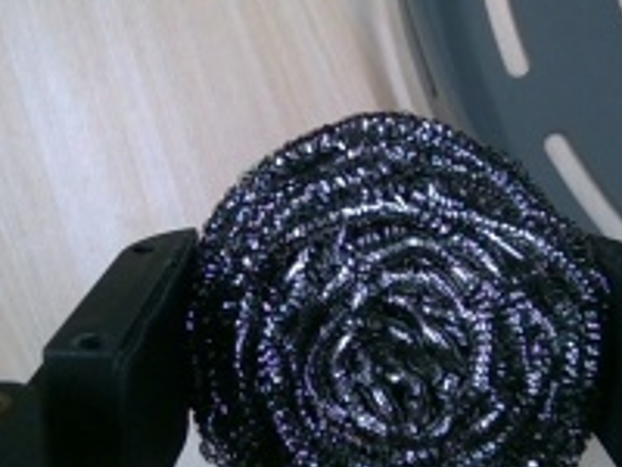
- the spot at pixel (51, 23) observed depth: 23.6 centimeters.
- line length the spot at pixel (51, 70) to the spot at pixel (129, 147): 4.0 centimeters.
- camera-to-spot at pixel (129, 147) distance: 22.8 centimeters.
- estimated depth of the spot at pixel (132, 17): 23.2 centimeters.
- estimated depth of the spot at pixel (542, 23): 21.4 centimeters.
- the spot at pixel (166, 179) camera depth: 22.6 centimeters.
